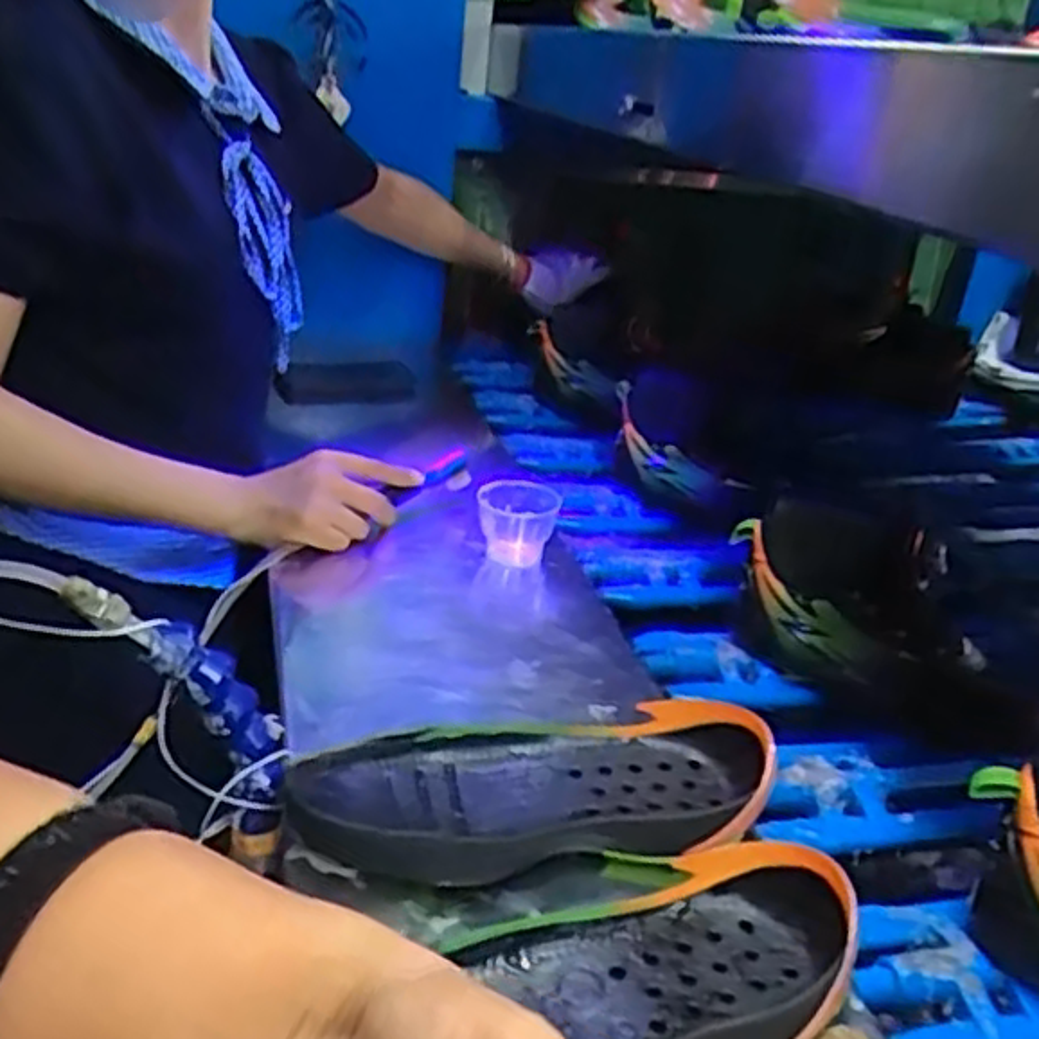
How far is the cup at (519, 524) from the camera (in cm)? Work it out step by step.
Opposite edges: (519, 479), (519, 569)
Physical size ≈ 7.1 cm
Size in pixels = 569 − 479 = 90 px
Focal length ≈ 1010 px
Depth = focal length × physical size / size in pixels = 1010 × 7.1 / 90 = 79.7 cm
